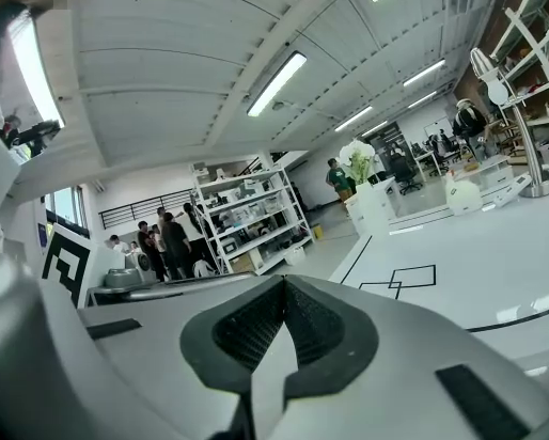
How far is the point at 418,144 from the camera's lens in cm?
316.7

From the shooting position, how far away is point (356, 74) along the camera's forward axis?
2076mm

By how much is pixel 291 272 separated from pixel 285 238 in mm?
1260

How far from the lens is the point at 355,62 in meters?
1.818

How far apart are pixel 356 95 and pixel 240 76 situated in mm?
3080

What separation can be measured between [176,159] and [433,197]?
4993mm

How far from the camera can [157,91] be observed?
1.331 meters

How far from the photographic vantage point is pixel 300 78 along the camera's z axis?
2.020 meters

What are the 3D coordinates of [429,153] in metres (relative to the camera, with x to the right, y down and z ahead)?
(4.130, -1.639, 2.959)

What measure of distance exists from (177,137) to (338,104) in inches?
145.65

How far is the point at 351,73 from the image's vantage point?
2050 millimetres

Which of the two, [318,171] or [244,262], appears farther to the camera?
[318,171]

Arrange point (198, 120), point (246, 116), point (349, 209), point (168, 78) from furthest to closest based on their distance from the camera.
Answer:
1. point (246, 116)
2. point (198, 120)
3. point (168, 78)
4. point (349, 209)

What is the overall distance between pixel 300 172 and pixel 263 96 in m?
3.500

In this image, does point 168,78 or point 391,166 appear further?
point 391,166

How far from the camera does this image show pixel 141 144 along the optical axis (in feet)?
6.903

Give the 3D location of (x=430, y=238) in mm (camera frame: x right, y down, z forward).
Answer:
(415, 65, 327)

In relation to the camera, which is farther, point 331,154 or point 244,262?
point 331,154

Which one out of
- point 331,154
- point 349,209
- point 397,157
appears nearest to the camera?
point 349,209

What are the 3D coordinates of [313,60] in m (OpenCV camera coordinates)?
(0.553, -2.351, 1.662)

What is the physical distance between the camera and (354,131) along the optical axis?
4530mm

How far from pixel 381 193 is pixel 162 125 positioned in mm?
2958

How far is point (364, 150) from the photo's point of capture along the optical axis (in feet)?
1.394
